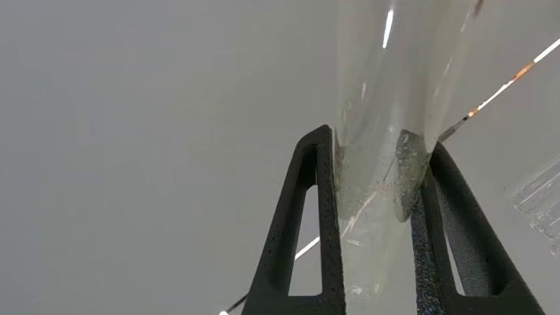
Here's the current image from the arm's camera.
the surface at [262, 57] observed depth: 413 millimetres
the surface at [313, 223] observed depth: 410 millimetres
the surface at [9, 307] observed depth: 457 millimetres
the surface at [121, 46] observed depth: 435 millimetres
